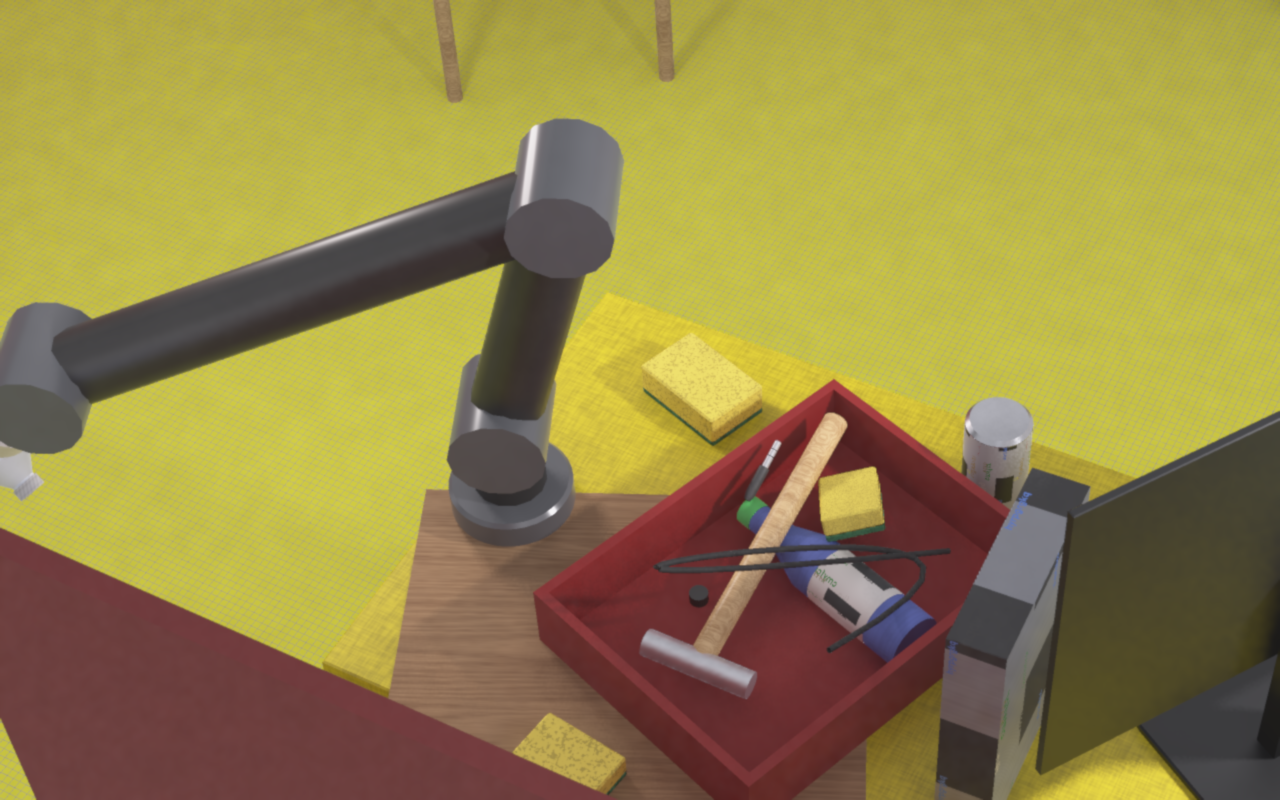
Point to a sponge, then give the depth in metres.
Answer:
(573, 754), 2.144 metres

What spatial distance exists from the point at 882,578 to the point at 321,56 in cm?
232.6

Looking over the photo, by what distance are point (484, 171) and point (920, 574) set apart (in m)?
1.948

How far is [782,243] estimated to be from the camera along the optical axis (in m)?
3.858

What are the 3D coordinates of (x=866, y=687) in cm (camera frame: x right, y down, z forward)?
(20.6, 26.2, 211.9)

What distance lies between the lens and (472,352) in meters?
3.725

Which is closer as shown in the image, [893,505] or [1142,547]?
[1142,547]

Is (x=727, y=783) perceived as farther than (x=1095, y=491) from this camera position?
No

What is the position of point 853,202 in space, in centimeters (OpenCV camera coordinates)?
(35.9, -33.2, 391.6)

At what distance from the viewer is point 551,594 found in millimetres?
2218

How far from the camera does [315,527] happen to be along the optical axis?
3494mm

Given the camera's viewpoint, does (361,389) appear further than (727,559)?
Yes

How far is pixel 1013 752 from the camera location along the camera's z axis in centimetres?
207.2

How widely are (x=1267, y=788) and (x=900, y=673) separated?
344 millimetres

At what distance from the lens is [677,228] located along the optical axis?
3.896 metres

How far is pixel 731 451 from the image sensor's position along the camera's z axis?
232.2 centimetres

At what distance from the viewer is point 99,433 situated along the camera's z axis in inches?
143.63

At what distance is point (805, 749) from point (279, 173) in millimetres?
2217
